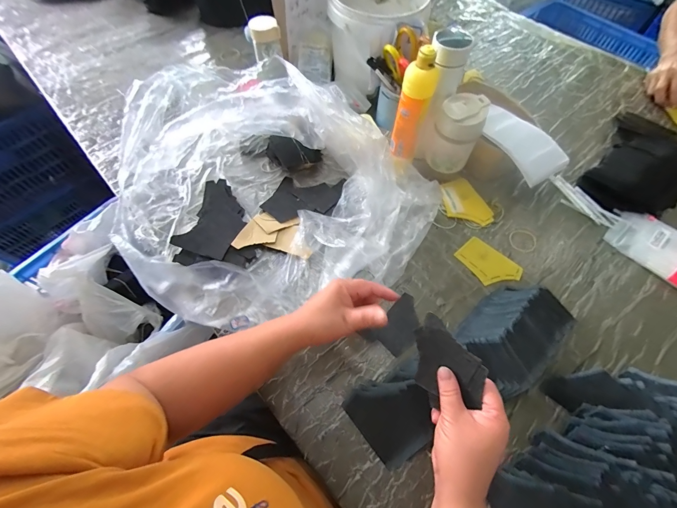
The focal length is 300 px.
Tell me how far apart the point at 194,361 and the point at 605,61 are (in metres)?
1.183

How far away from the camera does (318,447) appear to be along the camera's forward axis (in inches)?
15.86

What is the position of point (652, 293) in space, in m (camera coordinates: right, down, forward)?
(0.537, 0.068, 0.522)

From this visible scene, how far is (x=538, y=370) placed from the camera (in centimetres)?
42.1

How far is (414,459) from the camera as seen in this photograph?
0.399 m

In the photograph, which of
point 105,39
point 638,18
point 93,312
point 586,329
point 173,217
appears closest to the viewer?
point 586,329

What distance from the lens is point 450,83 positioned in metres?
0.532

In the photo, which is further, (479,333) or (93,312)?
(93,312)

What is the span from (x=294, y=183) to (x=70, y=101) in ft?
1.904

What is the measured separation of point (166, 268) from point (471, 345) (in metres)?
0.476

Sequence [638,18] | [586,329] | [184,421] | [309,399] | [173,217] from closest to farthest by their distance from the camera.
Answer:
1. [184,421]
2. [309,399]
3. [586,329]
4. [173,217]
5. [638,18]

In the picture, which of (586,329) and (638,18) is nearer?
(586,329)

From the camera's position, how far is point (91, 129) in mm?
678

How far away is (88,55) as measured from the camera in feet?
2.637

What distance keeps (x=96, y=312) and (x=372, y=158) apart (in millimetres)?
681

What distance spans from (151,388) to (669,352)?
740 mm

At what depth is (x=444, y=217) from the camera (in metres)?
0.591

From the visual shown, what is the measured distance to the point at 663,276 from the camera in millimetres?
519

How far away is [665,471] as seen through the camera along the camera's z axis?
34.9 cm

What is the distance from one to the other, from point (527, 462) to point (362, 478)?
211 millimetres

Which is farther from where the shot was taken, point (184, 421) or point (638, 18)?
point (638, 18)

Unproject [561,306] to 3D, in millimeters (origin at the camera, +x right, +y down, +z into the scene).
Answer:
(369, 87, 503)

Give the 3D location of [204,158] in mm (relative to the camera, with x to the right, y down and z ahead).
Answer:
(-273, -193, 619)
